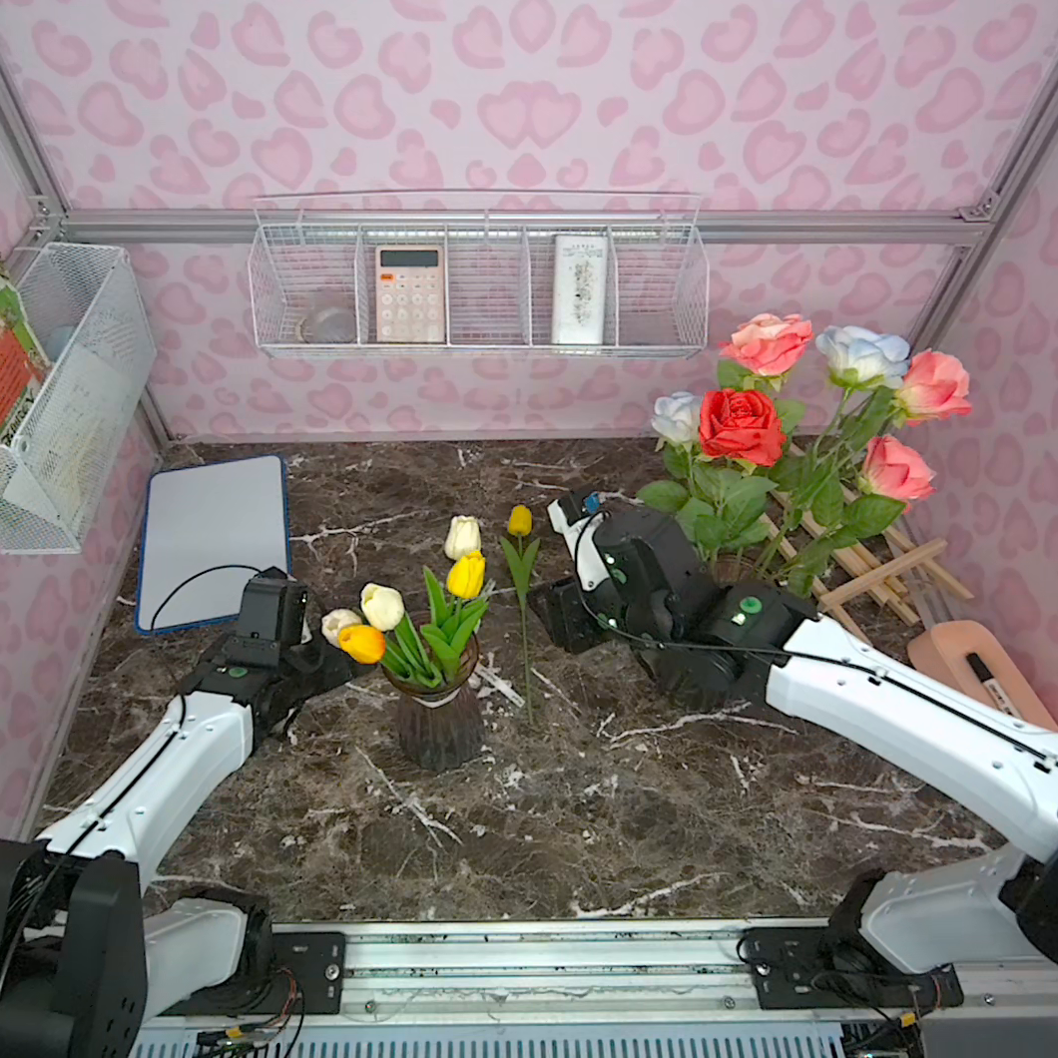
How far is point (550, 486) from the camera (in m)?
1.17
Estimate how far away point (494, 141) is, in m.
0.92
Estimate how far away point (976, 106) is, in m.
0.88
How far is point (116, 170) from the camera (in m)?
0.94
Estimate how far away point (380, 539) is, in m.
1.10
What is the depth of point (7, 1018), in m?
0.41
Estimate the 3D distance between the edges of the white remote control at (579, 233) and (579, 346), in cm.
14.0
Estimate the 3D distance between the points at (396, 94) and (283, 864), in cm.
88.5
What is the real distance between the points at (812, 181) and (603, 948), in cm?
93.6
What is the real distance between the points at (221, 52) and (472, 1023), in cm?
105.5
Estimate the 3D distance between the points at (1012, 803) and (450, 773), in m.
0.58
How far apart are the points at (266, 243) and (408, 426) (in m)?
0.40
